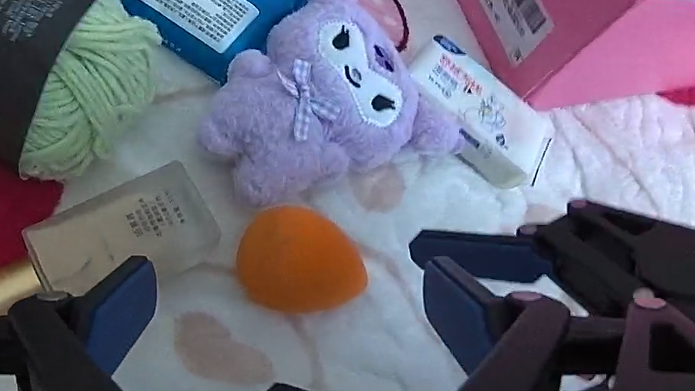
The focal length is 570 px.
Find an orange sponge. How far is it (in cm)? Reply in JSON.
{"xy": [299, 259], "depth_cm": 20.2}
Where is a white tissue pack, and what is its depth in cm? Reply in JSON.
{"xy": [480, 113], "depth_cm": 26.9}
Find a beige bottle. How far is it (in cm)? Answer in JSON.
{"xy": [127, 236], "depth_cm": 18.7}
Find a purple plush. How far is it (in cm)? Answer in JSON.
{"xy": [326, 97], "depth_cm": 22.9}
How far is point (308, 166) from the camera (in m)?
0.222
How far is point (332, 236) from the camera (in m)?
0.211
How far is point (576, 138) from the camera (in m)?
0.308
